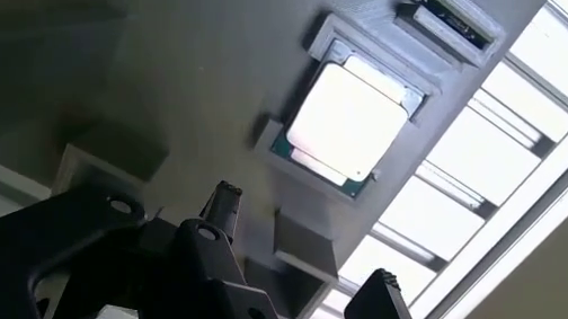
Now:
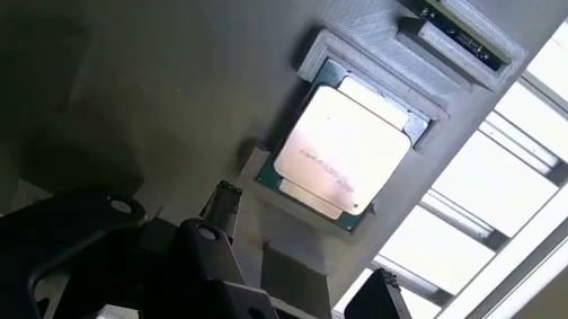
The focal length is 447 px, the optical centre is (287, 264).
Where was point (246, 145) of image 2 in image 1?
[261, 118]
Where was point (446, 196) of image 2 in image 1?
[440, 168]
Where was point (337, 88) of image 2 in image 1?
[343, 66]
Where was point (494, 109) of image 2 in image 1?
[481, 87]
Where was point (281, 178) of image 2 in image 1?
[292, 147]
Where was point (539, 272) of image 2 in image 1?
[525, 239]
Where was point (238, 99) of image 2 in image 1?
[254, 77]
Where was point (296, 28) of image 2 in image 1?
[307, 12]
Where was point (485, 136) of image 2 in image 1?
[474, 112]
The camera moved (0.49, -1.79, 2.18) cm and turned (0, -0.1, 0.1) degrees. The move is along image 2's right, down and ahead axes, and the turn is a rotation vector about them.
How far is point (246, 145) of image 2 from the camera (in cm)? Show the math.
Match in image 1: (261, 118)
Lens distortion: small
Corrected for the turn = (261, 118) rotated by (0, 0.1, -0.1) degrees = (262, 118)
Parallax in y = 118 - 145 = -27 px
Pixels from centre = 118 - 264 = -146 px
Depth = (focal length * move down - pixels from centre * move ahead) / parallax = (447 * (-1.79) - (-146) * 2.18) / (-27) = (-800.13 - (-318.28)) / (-27) = -481.85 / (-27) = 17.8 cm
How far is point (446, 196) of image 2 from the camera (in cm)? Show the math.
Match in image 1: (440, 168)
Lens distortion: small
Corrected for the turn = (440, 168) rotated by (0, 0.1, -0.1) degrees = (441, 168)
Parallax in y = 168 - 196 = -28 px
Pixels from centre = 168 - 264 = -96 px
Depth = (focal length * move down - pixels from centre * move ahead) / parallax = (447 * (-1.79) - (-96) * 2.18) / (-28) = (-800.13 - (-209.28)) / (-28) = -590.85 / (-28) = 21.1 cm
